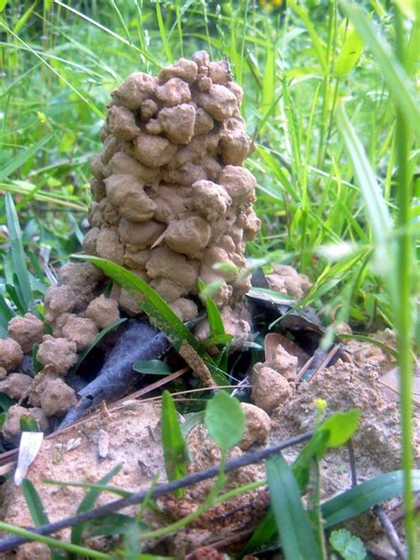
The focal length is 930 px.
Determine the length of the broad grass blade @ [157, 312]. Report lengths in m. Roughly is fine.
0.11m

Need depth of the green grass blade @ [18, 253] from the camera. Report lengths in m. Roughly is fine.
0.65m

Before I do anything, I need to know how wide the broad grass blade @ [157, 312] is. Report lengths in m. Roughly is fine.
0.01m

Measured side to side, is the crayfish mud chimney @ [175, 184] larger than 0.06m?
Yes

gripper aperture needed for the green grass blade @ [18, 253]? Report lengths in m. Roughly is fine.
0.01m

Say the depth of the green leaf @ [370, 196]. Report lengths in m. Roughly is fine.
0.37m

